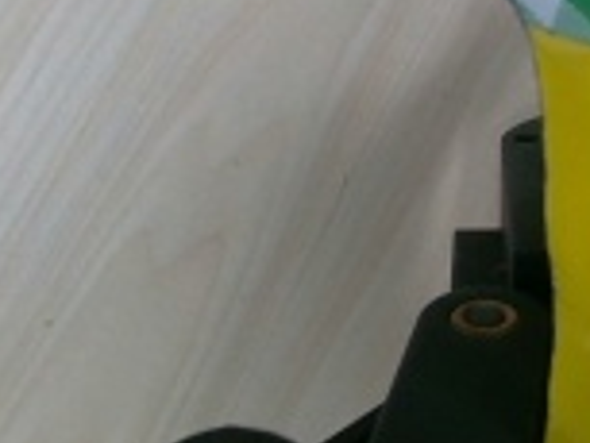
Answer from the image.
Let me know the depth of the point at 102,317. roughly 29.2 cm
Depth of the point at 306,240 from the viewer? roughly 28.0 cm
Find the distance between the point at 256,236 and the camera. roughly 28.2 cm
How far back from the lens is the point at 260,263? roughly 28.3 cm
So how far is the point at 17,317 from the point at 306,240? roughly 9.3 cm
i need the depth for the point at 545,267 roughly 8.2 cm
